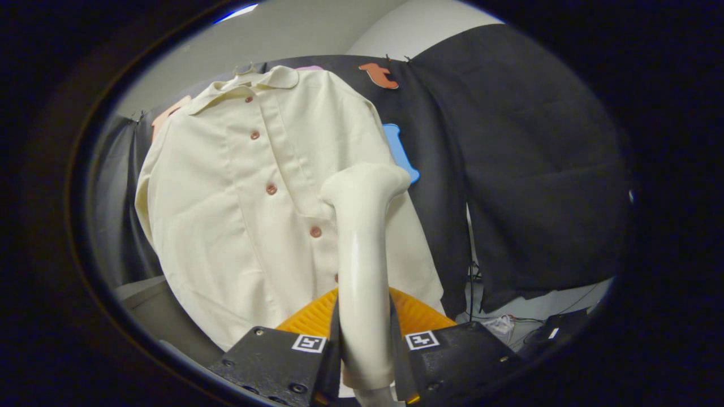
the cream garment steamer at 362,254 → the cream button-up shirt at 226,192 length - 19cm.
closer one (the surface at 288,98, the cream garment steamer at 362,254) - The cream garment steamer at 362,254.
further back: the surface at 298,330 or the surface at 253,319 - The surface at 253,319.
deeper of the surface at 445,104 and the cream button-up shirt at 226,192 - The surface at 445,104.
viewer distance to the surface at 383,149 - 27cm.
